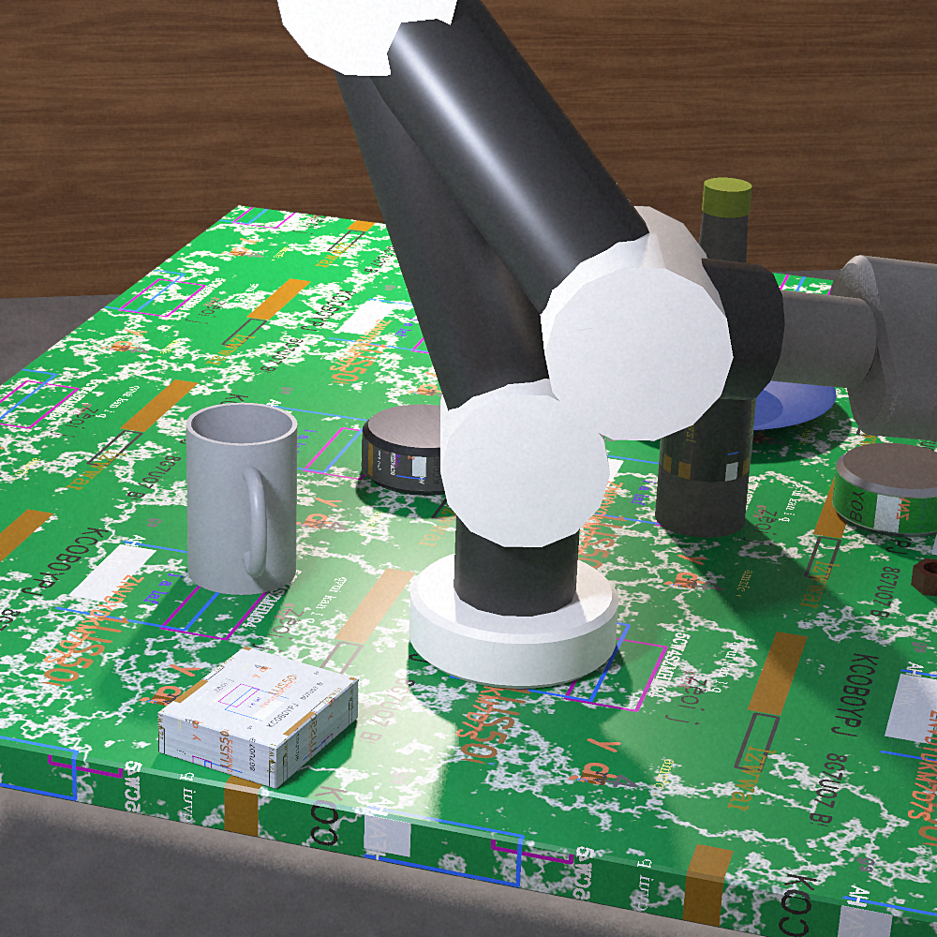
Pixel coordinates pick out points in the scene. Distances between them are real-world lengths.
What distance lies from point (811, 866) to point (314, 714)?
274 mm

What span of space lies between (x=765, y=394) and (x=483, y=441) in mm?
525

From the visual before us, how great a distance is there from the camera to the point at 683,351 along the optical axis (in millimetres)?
1164

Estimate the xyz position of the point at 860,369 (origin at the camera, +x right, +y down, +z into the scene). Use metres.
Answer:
(0.208, -0.052, 1.240)

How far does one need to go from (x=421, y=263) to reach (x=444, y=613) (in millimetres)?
210

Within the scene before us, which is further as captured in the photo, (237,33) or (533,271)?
(237,33)

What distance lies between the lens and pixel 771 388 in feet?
5.80

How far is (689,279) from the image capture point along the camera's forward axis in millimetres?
1150

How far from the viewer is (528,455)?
50.74 inches

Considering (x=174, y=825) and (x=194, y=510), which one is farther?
(x=174, y=825)

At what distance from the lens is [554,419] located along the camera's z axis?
4.200 feet

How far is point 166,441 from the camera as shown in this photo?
164.7 cm

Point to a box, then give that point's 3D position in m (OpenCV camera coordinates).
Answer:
(259,717), at (-0.112, 0.133, 1.248)

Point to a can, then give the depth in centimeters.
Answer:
(888, 489), 153.4 centimeters

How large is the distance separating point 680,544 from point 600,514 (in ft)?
0.22

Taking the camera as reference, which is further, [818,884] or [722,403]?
[722,403]

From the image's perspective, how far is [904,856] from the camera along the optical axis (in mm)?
1194

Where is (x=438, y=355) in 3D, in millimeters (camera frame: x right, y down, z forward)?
(-17, -63, 1297)

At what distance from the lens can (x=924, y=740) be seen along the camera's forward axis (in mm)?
1303
